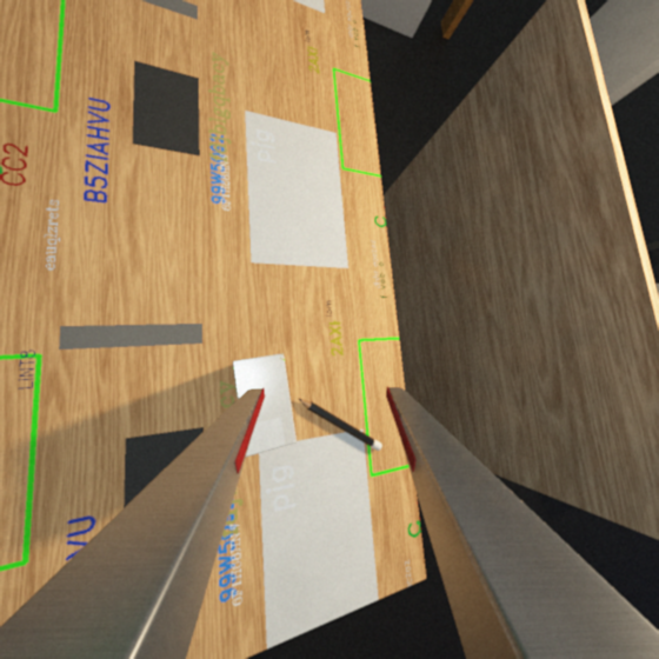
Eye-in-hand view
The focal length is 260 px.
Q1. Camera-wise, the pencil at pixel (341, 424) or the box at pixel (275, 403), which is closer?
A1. box

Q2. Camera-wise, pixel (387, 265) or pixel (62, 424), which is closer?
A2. pixel (62, 424)

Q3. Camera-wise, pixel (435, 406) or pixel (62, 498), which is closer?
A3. pixel (62, 498)

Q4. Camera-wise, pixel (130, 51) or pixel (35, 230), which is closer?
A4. pixel (35, 230)

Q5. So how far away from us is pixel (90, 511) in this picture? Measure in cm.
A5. 21.5

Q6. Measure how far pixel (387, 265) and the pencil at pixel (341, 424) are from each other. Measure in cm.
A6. 21.3

